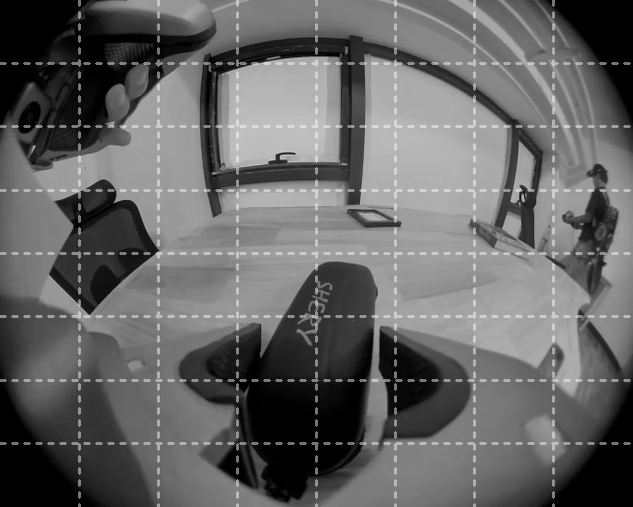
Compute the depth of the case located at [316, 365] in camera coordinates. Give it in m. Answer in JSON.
{"result_m": 0.061}
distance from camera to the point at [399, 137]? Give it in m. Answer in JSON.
{"result_m": 0.766}
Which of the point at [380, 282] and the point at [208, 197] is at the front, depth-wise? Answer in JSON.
{"result": "point at [380, 282]"}
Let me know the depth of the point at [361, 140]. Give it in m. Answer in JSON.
{"result_m": 0.705}
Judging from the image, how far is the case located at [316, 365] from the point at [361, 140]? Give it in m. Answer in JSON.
{"result_m": 0.967}
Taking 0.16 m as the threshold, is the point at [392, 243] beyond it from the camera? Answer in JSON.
{"result": true}
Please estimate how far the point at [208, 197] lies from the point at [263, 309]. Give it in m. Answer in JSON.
{"result_m": 1.044}
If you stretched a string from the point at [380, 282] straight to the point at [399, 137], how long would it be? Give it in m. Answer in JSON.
{"result_m": 1.080}
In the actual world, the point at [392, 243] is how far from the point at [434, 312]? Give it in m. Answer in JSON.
{"result_m": 0.185}
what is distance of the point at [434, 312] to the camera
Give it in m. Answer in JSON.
{"result_m": 0.135}
